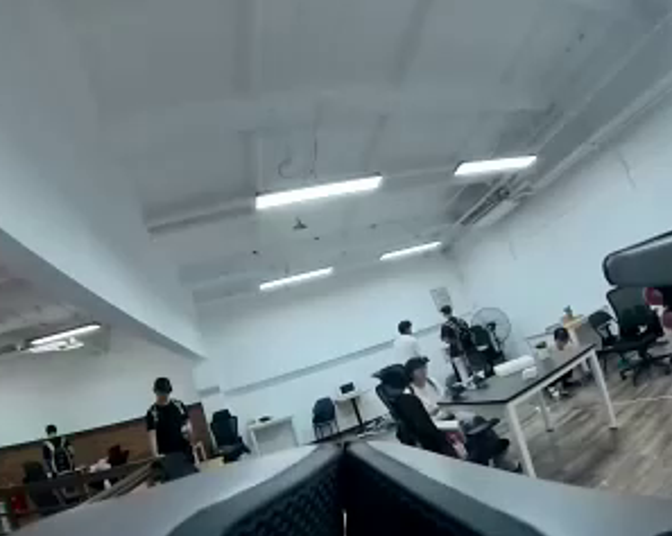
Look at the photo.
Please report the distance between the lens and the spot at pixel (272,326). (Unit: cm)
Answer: 635.5 cm.
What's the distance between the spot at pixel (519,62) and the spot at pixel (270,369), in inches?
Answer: 239.6 in.
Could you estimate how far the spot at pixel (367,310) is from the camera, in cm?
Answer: 671.3 cm.
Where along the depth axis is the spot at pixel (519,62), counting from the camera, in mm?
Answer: 3372 mm.
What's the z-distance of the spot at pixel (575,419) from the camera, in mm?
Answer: 2852 mm.
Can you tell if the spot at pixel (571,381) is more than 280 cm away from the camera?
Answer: Yep.
